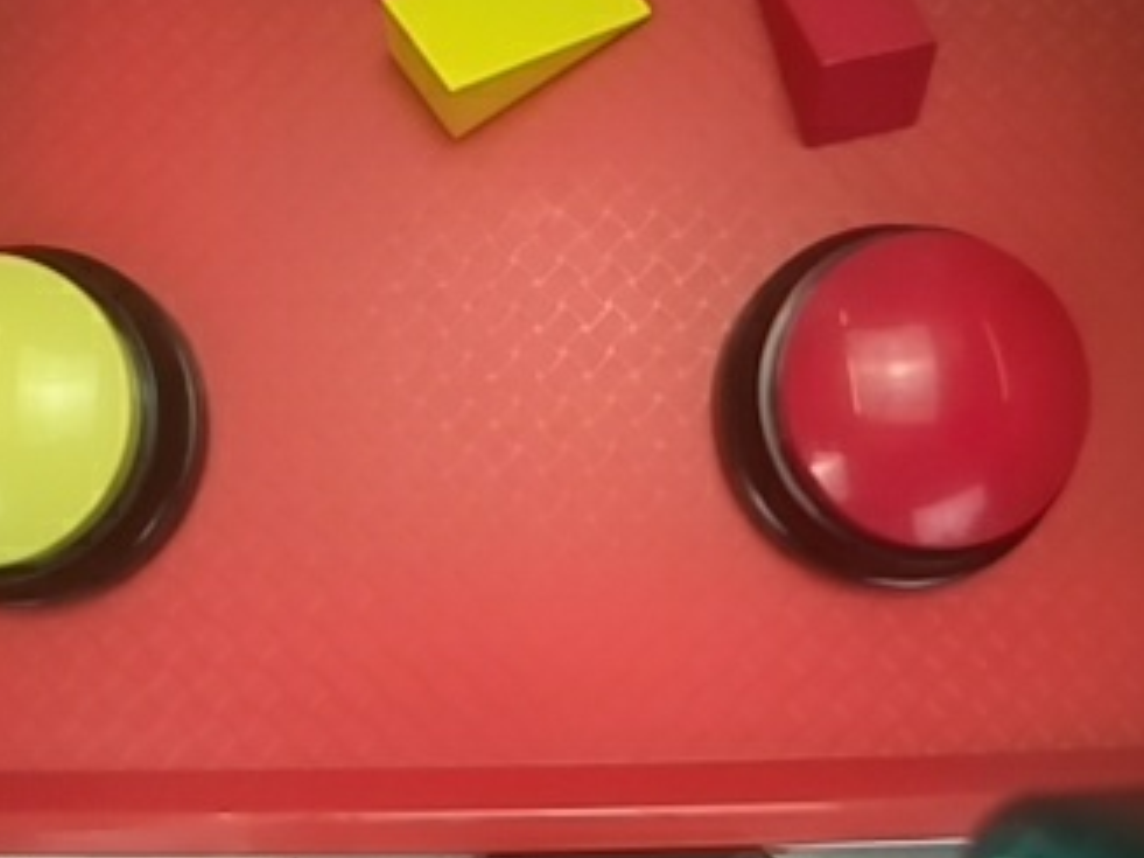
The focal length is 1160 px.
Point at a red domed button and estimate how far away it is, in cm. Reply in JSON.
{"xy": [914, 400], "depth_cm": 25.5}
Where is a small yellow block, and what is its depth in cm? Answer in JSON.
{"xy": [516, 22], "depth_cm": 27.2}
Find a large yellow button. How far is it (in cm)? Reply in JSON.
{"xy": [1, 421], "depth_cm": 25.2}
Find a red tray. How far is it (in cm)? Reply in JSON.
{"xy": [530, 719], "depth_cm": 28.3}
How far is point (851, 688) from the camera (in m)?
0.286
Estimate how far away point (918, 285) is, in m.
0.256
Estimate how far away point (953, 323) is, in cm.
25.5
